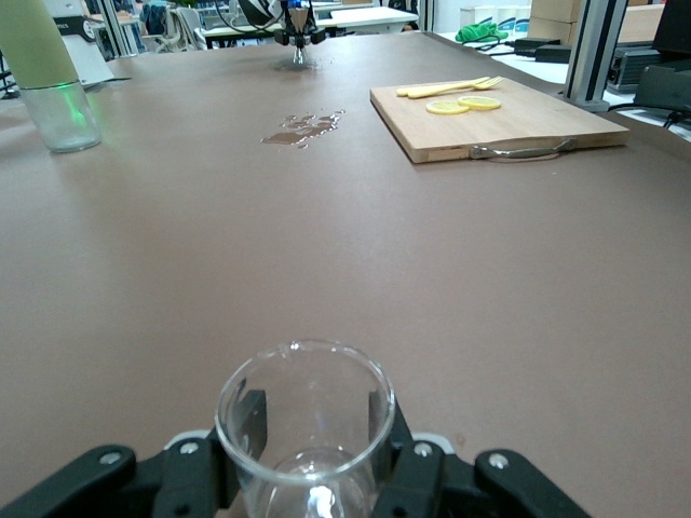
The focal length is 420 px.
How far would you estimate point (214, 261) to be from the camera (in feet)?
1.001

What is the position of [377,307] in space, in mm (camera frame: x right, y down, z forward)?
(17, 27, 250)

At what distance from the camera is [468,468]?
11.4cm

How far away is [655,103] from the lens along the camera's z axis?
534 millimetres

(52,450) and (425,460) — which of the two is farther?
(52,450)

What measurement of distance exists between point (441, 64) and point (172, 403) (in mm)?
963

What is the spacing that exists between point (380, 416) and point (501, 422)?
6.8cm

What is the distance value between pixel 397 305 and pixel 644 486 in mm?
137

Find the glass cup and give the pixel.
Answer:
(307,433)

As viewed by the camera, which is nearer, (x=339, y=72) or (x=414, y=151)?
(x=414, y=151)

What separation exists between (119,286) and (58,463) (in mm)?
134

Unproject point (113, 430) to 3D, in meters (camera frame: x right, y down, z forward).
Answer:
(-0.106, 0.077, 0.188)

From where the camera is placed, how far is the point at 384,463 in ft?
0.413

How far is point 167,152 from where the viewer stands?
536mm

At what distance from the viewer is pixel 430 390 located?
196 millimetres

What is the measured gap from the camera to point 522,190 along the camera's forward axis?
1.226 ft

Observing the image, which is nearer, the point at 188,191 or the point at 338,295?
the point at 338,295

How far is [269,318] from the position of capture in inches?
9.71
